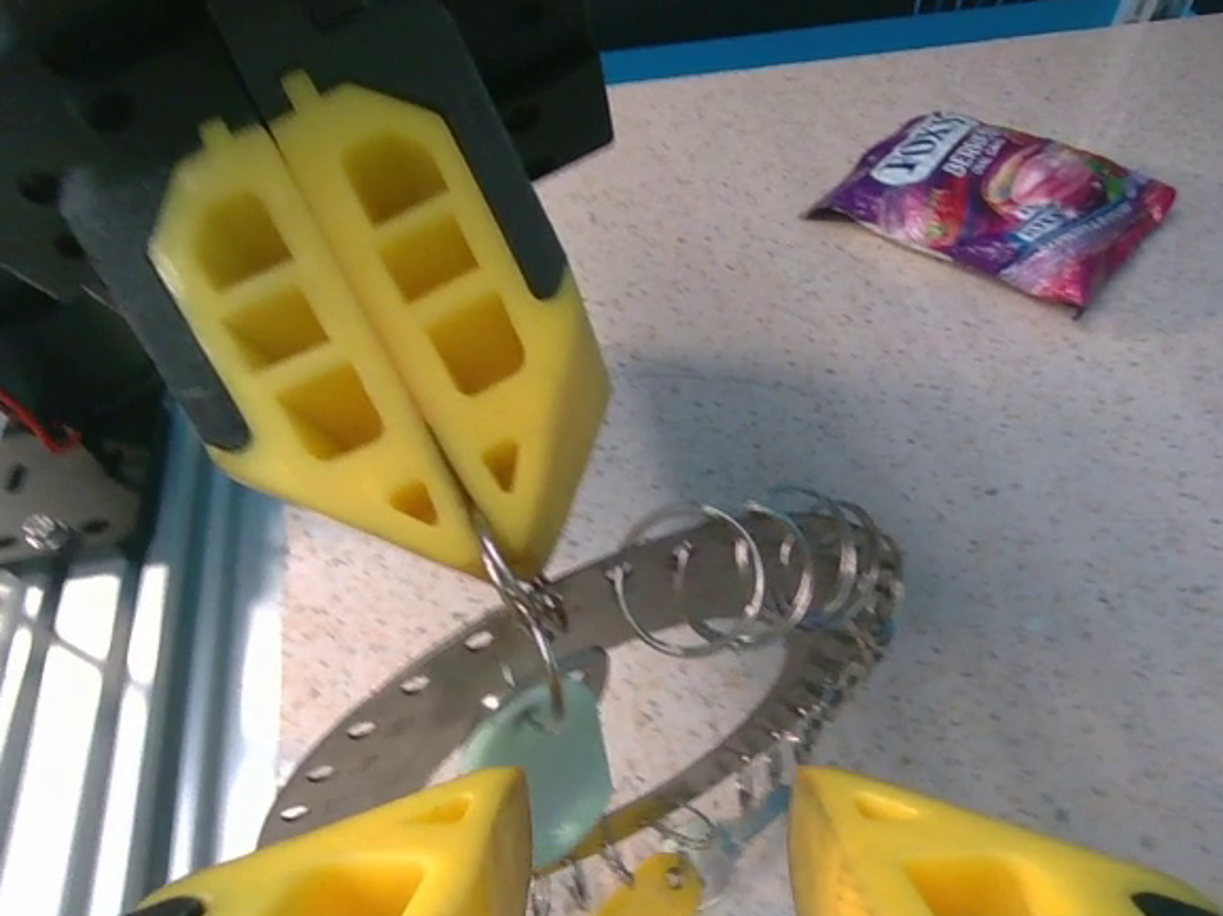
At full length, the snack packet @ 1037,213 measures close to 15.7 cm.
